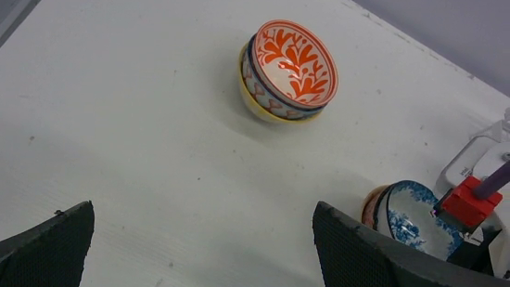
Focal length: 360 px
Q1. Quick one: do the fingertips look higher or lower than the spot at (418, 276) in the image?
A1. Higher

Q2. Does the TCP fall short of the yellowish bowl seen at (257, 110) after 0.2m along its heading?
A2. Yes

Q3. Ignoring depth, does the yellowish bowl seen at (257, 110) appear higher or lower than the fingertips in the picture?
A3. Higher

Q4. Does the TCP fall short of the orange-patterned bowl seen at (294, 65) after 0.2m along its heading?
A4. Yes

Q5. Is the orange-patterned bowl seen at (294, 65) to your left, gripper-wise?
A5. No

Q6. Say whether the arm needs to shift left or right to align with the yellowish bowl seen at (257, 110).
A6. Right

